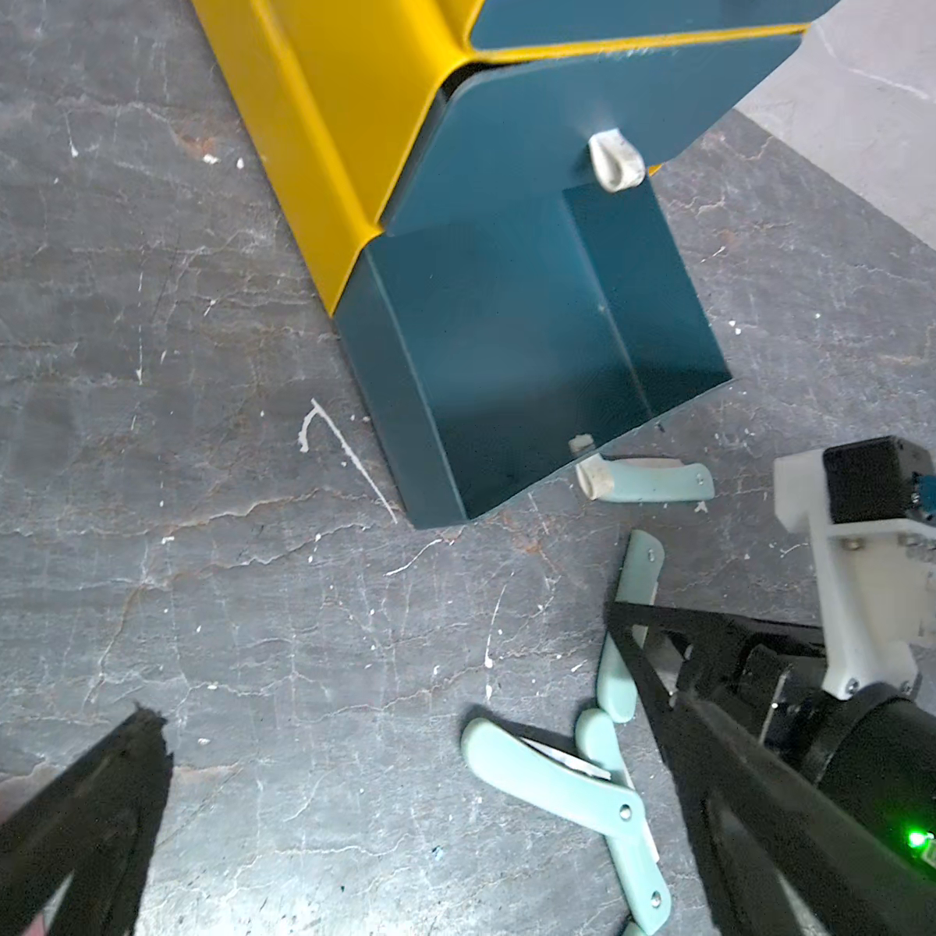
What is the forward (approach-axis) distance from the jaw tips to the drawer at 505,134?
Approx. 132 millimeters.
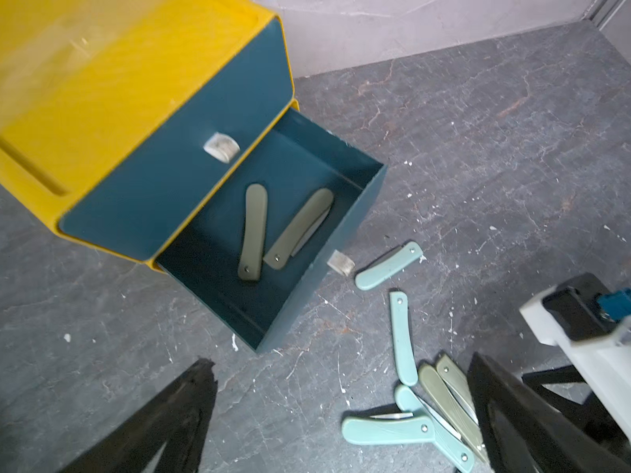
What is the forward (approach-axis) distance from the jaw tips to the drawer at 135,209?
Approx. 93 millimeters.
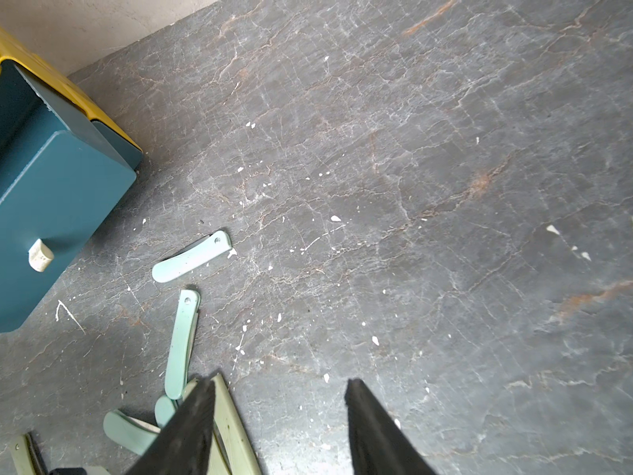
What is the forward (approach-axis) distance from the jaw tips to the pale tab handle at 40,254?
Approx. 113 millimeters.
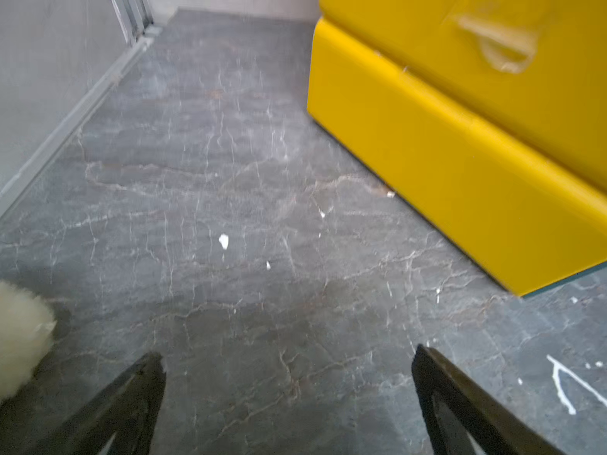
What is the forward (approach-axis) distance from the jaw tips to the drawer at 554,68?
Approx. 52 millimeters.
